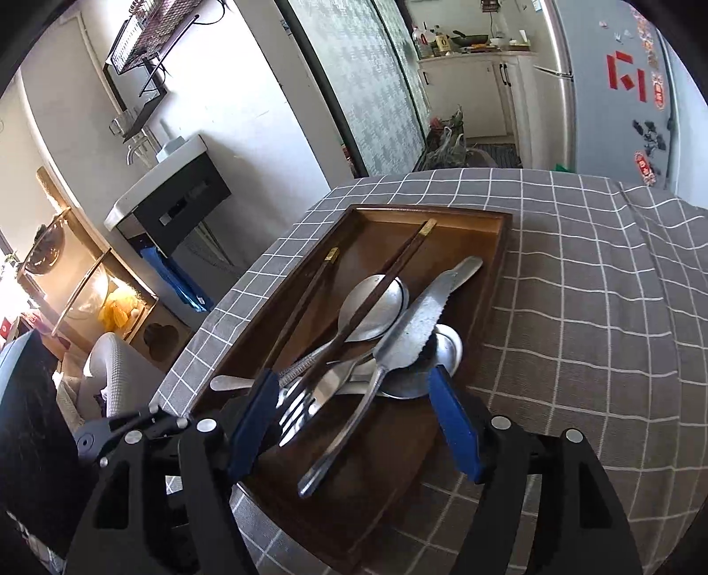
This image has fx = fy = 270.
**Question:** whether the brown wooden tray at <487, 248> is farther from the viewer than the grey checked tablecloth at <575, 310>
**Answer:** Yes.

**Question:** What's the distance from my viewpoint to the fork at <305, 403>? A rough figure will do.
**Answer:** 15 centimeters.

**Question:** For the black cabinet at <177, 199> and the spot at pixel <455, 201>, how much farther from the camera is the first? A rough figure will do.
**Answer:** 40 centimeters.

**Question:** How much farther off is the spot at pixel <501, 197> than the spot at pixel <552, 339>? A rough figure will do.
**Answer:** 11 centimeters.

**Question:** Which of the two, the serrated knife at <421, 319> or the spot at pixel <330, 150>, is further from the camera?
**Answer:** The spot at pixel <330, 150>.

**Question:** Which sits further from the lens, the spot at pixel <463, 404> or the spot at pixel <283, 101>?
**Answer:** The spot at pixel <283, 101>.

**Question:** In the actual world, the black cabinet at <177, 199> is how far from the brown wooden tray at <487, 248>? A rough figure will do.
**Answer:** 85 centimeters.

